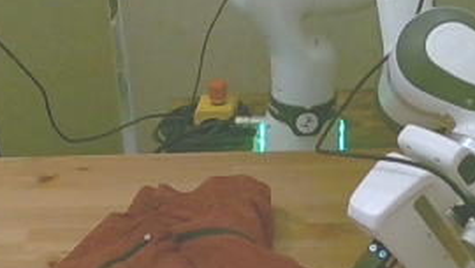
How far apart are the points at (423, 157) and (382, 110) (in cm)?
16.2
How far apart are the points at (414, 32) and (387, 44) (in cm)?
13.3
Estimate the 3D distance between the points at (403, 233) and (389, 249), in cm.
2.0
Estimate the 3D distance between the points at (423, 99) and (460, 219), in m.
0.11
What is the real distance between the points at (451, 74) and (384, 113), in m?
0.14
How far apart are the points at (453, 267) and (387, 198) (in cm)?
14.0
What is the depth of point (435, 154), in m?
0.57
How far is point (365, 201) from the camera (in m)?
0.57
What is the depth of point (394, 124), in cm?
72.4
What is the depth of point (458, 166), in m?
0.56
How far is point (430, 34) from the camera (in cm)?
60.5
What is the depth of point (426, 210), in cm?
59.0
